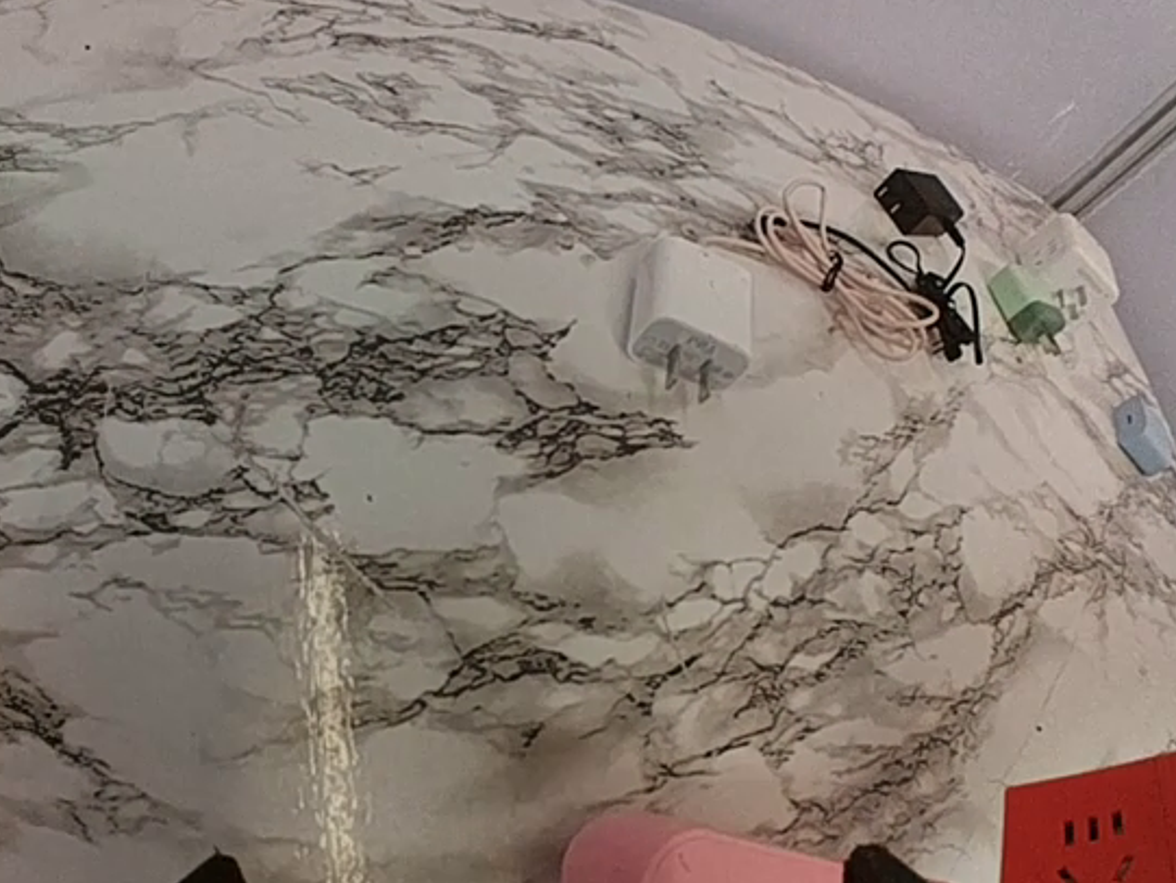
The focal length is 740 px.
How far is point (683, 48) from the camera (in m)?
0.378
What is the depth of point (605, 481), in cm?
22.6
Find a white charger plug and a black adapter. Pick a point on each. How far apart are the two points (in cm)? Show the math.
White charger plug: at (692, 296), depth ≈ 23.7 cm
Black adapter: at (914, 199), depth ≈ 36.3 cm
Difference in the image plane ≈ 20.1 cm
Depth difference = 36.3 − 23.7 = 12.6 cm
Total distance = √(difference in the image plane² + depth difference²) = √(20.1² + 12.6²) = 23.7 cm
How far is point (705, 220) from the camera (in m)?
0.303
